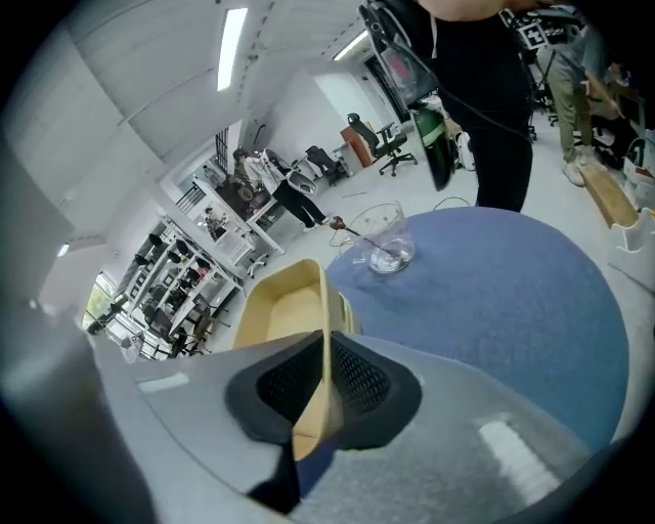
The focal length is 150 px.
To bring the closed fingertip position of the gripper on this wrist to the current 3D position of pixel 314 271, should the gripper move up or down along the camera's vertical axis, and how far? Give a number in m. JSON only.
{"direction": "up", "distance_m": 0.037}

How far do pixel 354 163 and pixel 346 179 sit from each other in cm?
42.4

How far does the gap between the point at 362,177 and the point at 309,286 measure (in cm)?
321.0

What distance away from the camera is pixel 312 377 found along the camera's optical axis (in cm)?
8.6

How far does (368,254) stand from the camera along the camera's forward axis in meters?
0.238

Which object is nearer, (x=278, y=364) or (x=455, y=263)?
(x=278, y=364)

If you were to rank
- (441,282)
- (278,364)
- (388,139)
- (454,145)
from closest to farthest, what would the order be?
1. (278,364)
2. (441,282)
3. (454,145)
4. (388,139)

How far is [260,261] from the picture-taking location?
8.883 feet

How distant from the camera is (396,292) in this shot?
211 mm

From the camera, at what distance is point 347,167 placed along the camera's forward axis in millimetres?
3265

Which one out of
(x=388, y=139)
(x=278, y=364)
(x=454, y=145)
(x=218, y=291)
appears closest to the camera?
(x=278, y=364)

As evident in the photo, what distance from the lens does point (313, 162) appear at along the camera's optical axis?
3.293m

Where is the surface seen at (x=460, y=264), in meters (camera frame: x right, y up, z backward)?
(0.181, -0.010, -0.176)

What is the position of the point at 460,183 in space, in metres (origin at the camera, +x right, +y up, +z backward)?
(1.288, 0.720, -1.163)

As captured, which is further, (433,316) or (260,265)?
(260,265)

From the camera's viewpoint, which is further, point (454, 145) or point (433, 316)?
point (454, 145)

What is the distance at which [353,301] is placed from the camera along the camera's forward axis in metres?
0.244

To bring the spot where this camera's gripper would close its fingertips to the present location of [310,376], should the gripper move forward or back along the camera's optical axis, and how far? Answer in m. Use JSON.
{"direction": "back", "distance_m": 0.022}

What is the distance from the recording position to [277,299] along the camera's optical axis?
0.613 ft

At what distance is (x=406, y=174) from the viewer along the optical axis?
191.0 cm

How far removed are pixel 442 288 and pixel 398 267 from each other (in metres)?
0.075

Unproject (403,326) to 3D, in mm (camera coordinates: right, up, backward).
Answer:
(93, -86, -171)

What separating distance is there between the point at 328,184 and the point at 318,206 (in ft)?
3.880

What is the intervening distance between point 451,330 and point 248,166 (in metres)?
2.344

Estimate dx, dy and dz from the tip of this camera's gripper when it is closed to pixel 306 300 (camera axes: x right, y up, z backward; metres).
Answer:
(-0.017, 0.005, -0.063)

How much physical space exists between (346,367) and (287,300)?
117mm

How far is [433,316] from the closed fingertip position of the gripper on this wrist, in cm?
14.3
